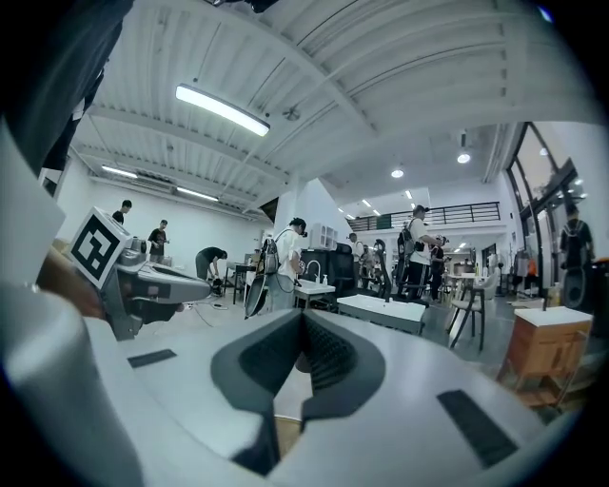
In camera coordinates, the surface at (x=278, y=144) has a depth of 204.1 centimetres.
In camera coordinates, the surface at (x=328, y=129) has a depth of 168.5 centimetres.
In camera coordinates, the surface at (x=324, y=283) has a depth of 182.7 centimetres.
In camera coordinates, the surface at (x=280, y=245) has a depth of 157.6 centimetres.
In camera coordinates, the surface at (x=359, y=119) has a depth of 127.4 centimetres.
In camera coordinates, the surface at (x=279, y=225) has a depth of 313.4 centimetres.
